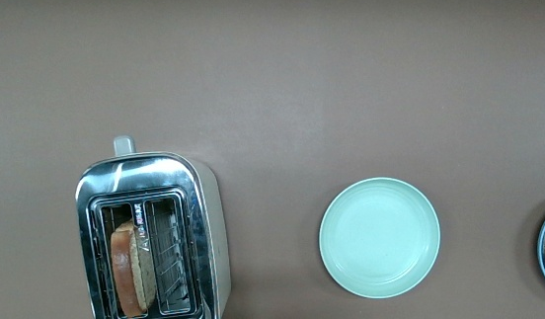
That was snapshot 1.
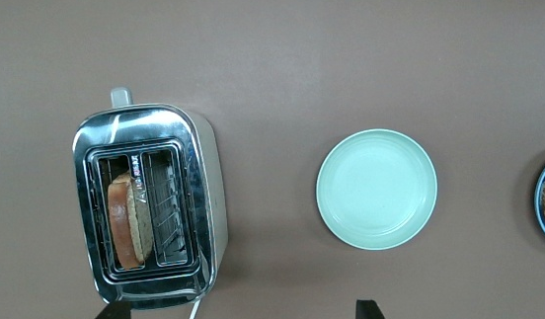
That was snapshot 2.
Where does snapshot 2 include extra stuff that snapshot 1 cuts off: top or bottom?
bottom
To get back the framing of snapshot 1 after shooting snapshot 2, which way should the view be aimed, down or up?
up
